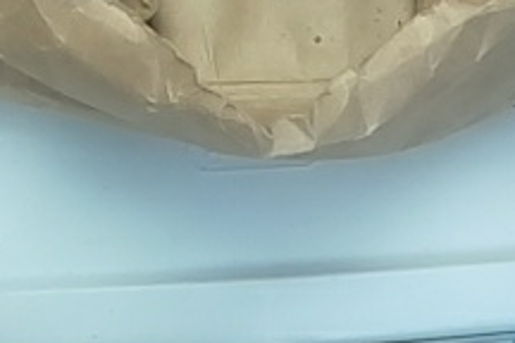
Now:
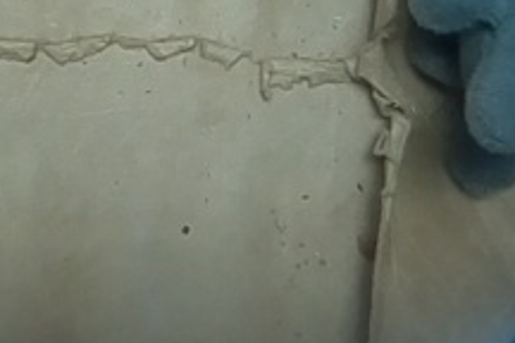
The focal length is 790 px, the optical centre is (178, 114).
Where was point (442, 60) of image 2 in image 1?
out of view
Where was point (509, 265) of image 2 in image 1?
out of view
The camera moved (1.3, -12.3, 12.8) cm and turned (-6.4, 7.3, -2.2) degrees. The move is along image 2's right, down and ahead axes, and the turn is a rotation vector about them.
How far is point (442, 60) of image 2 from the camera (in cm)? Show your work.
In image 1: out of view, so can't triangulate
Estimated depth ~ 16.9 cm
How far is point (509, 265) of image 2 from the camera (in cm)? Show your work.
In image 1: out of view, so can't triangulate
Estimated depth ~ 17.8 cm
